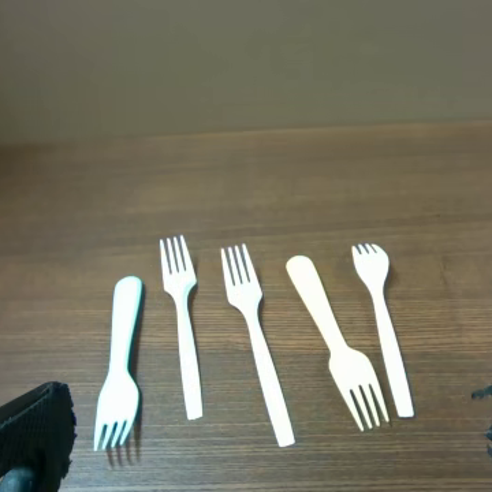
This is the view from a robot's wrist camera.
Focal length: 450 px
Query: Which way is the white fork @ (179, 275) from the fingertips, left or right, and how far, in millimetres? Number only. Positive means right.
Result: -92
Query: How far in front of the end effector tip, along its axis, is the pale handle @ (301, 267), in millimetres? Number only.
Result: 255
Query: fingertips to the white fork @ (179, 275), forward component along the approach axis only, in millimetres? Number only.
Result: 256
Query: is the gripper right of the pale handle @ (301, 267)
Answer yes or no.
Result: no
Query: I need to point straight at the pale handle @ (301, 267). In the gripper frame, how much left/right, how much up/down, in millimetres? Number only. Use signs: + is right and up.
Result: (11, -106)
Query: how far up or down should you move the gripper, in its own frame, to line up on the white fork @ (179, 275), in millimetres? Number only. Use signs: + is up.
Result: -115
